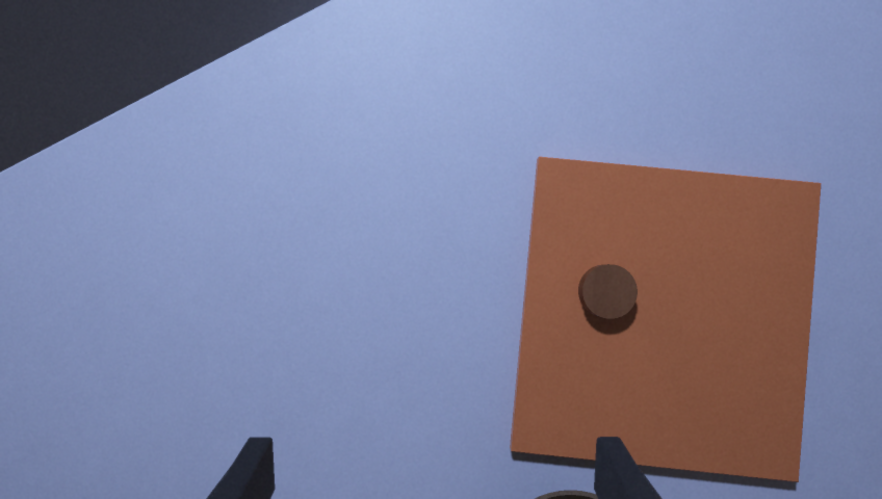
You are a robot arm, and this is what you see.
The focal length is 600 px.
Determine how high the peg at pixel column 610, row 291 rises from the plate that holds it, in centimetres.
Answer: 1.2 cm.
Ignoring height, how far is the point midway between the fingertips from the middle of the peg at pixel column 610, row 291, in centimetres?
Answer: 9.6 cm.
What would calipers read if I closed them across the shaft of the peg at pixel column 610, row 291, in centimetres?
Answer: 3.0 cm.
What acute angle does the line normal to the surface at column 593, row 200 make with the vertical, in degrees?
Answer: 0 degrees.
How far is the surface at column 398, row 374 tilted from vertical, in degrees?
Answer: 90 degrees.
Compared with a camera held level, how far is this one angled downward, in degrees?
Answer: 87 degrees.
